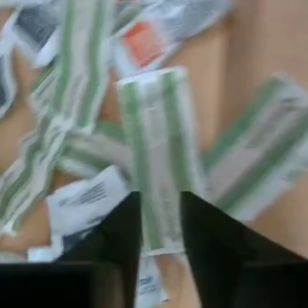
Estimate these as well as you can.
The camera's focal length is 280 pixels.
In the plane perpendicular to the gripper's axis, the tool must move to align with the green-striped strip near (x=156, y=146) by 0 cm left and 1 cm up.
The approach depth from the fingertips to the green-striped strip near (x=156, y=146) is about 4 cm.
